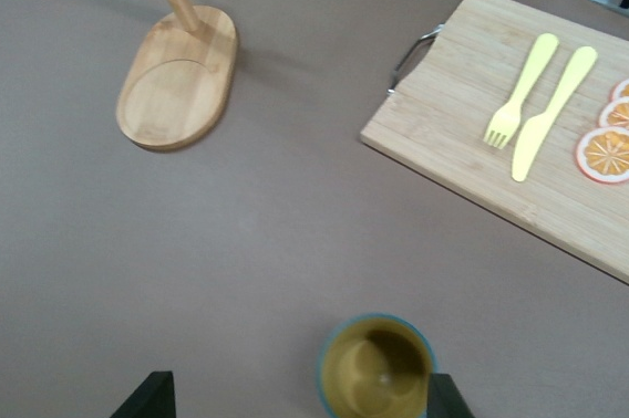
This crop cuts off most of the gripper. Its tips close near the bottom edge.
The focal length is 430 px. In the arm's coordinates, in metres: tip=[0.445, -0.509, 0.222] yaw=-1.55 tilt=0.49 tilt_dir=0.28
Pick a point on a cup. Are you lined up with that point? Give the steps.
Cup: at (377, 361)
Going straight down, the gripper lands at: (343, 402)
Error right in the picture: about 0.025 m
Error up in the picture: about 0.028 m
Picture right, in the arm's axes = (cos(yaw), sin(yaw)) = (cos(-1.55), sin(-1.55)) = (0.021, -1.000)
Picture up, in the arm's axes = (-sin(yaw), cos(yaw)) = (1.000, 0.021)
Move = error right * picture right + error up * picture up = 0.025 * (0.021, -1.000) + 0.028 * (1.000, 0.021) = (0.029, -0.024) m
New position = tip + move = (0.445, -0.509) + (0.029, -0.024) = (0.474, -0.533) m
Length of the move = sqrt(0.029^2 + (-0.024)^2) = 0.038 m
Lined up (within 0.02 m)? 0.038 >= 0.02, so no
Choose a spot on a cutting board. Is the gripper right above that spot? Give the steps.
Cutting board: at (620, 228)
Going straight down, the gripper lands at: (343, 402)
Error right in the picture: about 0.245 m
Error up in the picture: about 0.141 m
Picture right, in the arm's axes = (cos(yaw), sin(yaw)) = (cos(-1.55), sin(-1.55)) = (0.021, -1.000)
Picture up, in the arm's axes = (-sin(yaw), cos(yaw)) = (1.000, 0.021)
Move = error right * picture right + error up * picture up = 0.245 * (0.021, -1.000) + 0.141 * (1.000, 0.021) = (0.146, -0.242) m
New position = tip + move = (0.445, -0.509) + (0.146, -0.242) = (0.591, -0.751) m
Length of the move = sqrt(0.146^2 + (-0.242)^2) = 0.283 m
Lined up (within 0.02 m)? 0.283 >= 0.02, so no
